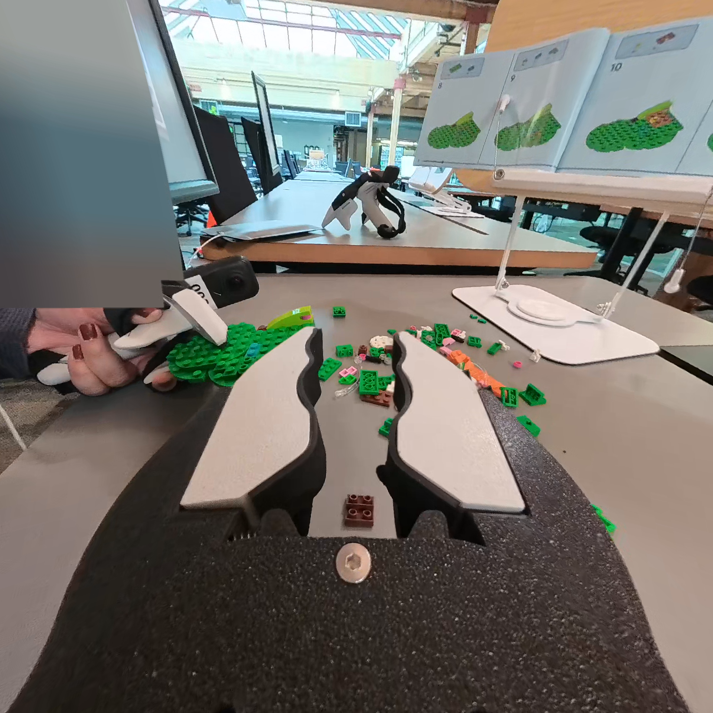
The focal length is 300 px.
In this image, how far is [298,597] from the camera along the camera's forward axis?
45mm

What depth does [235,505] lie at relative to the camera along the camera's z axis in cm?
6.2

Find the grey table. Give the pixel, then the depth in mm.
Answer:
(116, 443), 203 mm

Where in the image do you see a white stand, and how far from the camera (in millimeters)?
(555, 324), 384 millimeters

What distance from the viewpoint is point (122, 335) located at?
20.3 cm

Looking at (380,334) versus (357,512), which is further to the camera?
(380,334)

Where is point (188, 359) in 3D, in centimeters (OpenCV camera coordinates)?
(-10.6, 0.2, 18.8)

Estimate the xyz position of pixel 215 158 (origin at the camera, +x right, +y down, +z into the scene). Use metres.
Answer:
(-0.383, -0.540, 0.814)

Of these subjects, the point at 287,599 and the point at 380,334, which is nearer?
the point at 287,599

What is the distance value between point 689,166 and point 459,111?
0.25 meters

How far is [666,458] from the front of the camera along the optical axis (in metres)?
0.22

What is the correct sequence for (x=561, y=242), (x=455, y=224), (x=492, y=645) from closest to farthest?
1. (x=492, y=645)
2. (x=561, y=242)
3. (x=455, y=224)

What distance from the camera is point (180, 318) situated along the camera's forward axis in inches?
8.23

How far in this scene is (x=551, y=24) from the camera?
32.5cm

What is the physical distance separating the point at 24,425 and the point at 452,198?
176.7cm

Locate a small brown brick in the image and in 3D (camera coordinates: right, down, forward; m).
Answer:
(359,510), at (0.002, 0.088, 0.170)

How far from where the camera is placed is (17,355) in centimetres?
21.8

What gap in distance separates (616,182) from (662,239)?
1747 mm

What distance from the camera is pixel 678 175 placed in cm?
28.0

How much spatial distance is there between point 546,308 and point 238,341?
1.351ft

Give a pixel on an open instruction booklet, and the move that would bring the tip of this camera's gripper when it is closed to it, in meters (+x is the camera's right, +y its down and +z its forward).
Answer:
[559, 108], offset (0.219, -0.258, 0.179)
